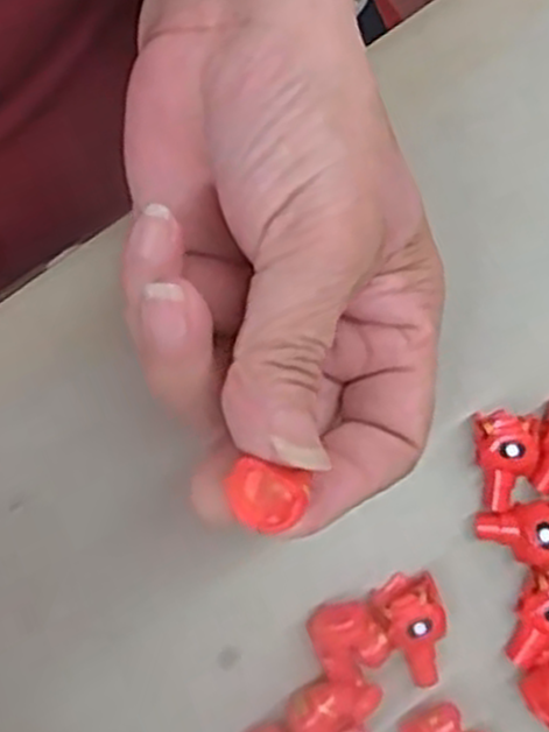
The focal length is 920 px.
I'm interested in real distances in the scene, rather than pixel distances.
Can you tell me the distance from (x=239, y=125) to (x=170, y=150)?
0.026 meters

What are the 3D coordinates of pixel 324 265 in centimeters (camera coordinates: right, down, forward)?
(1.1, -2.3, 20.2)

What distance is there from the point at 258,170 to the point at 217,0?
1.95 inches

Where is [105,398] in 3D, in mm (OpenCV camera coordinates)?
(-48, 8, 265)

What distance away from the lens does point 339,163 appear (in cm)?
20.1

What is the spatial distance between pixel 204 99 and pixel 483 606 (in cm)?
15.4

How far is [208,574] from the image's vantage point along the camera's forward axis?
0.264m

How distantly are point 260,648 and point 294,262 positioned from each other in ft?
0.375

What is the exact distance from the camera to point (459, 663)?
266 millimetres

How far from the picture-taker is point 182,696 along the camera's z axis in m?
0.262

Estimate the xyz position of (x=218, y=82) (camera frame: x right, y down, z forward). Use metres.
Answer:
(-0.013, -0.068, 0.210)

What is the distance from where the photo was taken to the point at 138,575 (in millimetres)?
262

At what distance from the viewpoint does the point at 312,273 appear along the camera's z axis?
202 mm

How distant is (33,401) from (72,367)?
1.5 cm

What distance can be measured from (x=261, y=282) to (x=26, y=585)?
11.4 cm

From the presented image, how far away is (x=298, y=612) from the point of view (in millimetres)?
265

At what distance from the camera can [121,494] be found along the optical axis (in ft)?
0.861

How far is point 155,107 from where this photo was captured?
0.732ft
